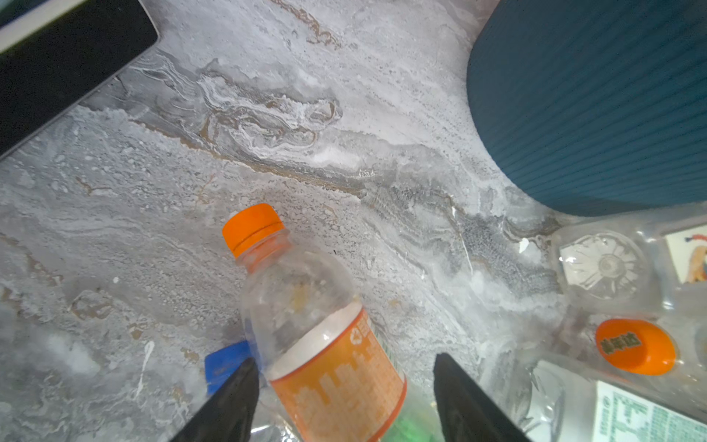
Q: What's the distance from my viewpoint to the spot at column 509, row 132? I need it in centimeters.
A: 18 cm
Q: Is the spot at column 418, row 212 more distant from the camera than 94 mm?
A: yes
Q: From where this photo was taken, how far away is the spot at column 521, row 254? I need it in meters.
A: 0.19 m
